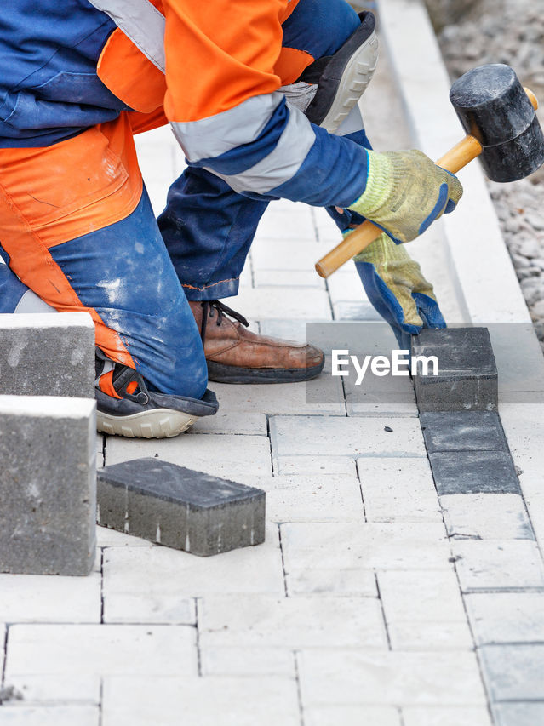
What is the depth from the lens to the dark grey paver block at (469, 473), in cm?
744.1
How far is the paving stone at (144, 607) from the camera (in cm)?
597.7
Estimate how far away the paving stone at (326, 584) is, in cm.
628.1
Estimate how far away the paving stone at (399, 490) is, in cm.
723.4
